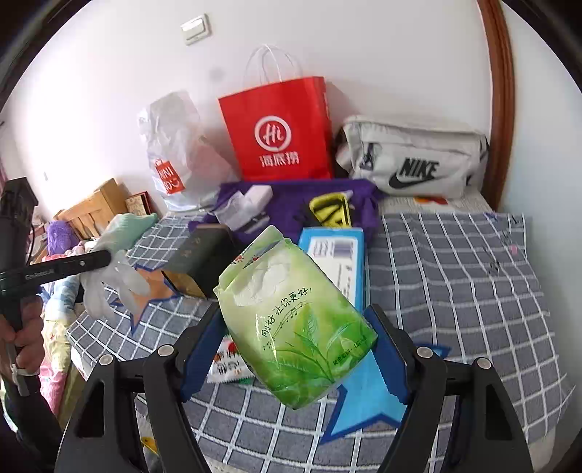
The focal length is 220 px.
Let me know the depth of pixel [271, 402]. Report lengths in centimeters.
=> about 20.4 cm
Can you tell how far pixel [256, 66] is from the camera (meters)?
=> about 0.439 m
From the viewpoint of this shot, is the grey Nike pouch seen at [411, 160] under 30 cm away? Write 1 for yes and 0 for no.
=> 0
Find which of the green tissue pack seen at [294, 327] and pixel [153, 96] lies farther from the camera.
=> pixel [153, 96]
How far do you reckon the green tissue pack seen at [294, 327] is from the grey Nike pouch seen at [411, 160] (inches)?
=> about 17.7 in
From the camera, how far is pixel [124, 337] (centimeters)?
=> about 28.7 cm
